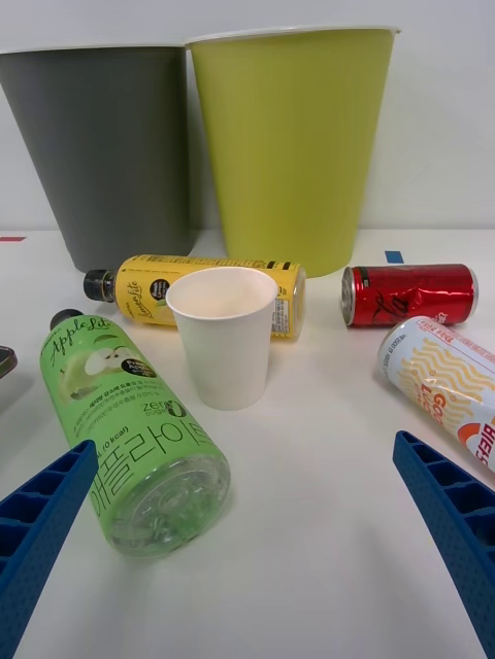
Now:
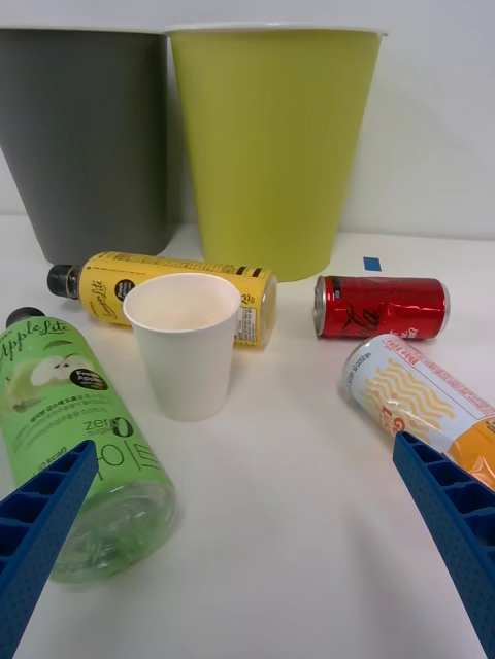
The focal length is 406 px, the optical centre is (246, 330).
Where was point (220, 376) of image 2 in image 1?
[259, 363]
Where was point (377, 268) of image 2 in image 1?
[400, 260]
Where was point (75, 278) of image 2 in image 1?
[110, 282]
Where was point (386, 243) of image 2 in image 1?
[406, 237]
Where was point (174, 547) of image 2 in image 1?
[229, 524]
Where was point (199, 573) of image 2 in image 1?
[255, 547]
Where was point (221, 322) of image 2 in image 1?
[261, 309]
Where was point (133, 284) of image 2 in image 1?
[168, 283]
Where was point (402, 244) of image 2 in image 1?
[422, 237]
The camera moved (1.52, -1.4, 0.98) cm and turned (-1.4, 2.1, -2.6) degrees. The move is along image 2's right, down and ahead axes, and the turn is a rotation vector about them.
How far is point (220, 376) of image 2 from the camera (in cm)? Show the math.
Same point in image 1: (259, 363)
Lens distortion: small
Without the rotation = (259, 363) rotated by (1.4, -2.1, 2.6) degrees = (243, 353)
Disparity in x = 243 - 220 = 23 px
Pixels from centre = 243 - 246 = -3 px
Depth = (focal length × move right - pixels from centre × move ahead) / disparity = (406 × 1.52 - (-3) × 0.98) / 23 = (617.12 - (-2.94)) / 23 = 620.06 / 23 = 27.0 cm
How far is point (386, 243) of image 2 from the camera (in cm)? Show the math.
Same point in image 1: (406, 237)
Lens distortion: small
Without the rotation = (406, 237) rotated by (1.4, -2.1, 2.6) degrees = (394, 235)
Disparity in x = 394 - 386 = 8 px, too small to triangulate
Depth ≈ 54.5 cm
